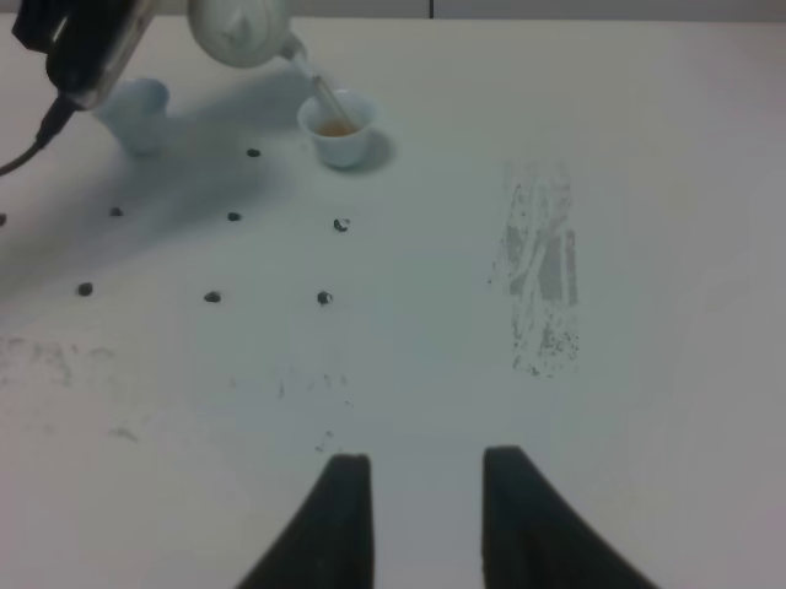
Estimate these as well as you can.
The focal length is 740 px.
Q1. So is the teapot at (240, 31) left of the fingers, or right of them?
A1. left

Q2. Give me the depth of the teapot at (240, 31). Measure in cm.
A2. 48.7

